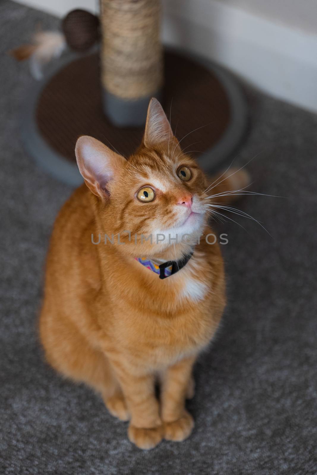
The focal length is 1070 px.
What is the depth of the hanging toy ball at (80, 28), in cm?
118.1
